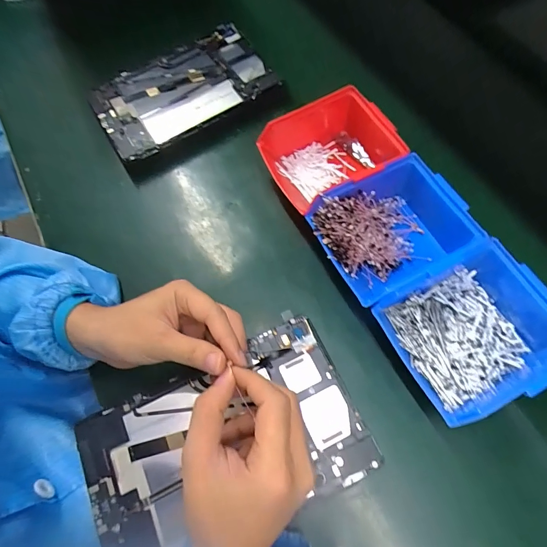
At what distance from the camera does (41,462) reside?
1.131ft

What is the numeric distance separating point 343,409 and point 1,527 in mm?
285

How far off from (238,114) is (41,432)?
436 millimetres

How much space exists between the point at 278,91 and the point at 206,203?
18.8 centimetres

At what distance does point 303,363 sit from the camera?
349 millimetres

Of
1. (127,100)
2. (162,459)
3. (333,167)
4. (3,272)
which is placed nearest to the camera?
(162,459)

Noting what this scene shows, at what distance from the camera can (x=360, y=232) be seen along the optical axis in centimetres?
37.8

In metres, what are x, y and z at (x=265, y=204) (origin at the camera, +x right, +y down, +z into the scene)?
(-0.010, -0.086, 0.447)

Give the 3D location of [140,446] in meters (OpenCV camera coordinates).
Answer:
(-0.122, 0.158, 0.328)

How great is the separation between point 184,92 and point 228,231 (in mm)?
226

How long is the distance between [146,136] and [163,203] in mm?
92

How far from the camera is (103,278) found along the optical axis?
403 mm

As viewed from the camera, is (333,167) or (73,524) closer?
(73,524)

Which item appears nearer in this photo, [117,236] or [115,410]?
[115,410]

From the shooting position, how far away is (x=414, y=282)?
0.33m

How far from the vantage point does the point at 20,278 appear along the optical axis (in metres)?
0.36

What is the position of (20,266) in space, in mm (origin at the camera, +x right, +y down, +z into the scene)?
(-259, -7, 367)

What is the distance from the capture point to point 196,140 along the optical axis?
18.94 inches

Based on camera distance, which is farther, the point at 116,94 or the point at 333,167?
the point at 116,94

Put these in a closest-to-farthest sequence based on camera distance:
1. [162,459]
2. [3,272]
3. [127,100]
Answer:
[162,459], [3,272], [127,100]

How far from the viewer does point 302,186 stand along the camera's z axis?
1.452 ft

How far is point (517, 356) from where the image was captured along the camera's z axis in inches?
13.75

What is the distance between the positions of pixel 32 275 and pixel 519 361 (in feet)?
1.62
